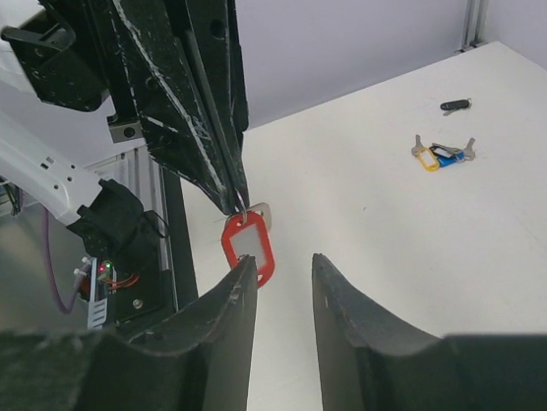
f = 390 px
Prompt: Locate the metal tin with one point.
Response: I don't see the metal tin anywhere in the frame.

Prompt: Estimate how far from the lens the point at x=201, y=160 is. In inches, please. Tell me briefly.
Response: The depth is 7 in.

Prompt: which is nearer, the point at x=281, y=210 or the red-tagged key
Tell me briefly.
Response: It looks like the red-tagged key is nearer.

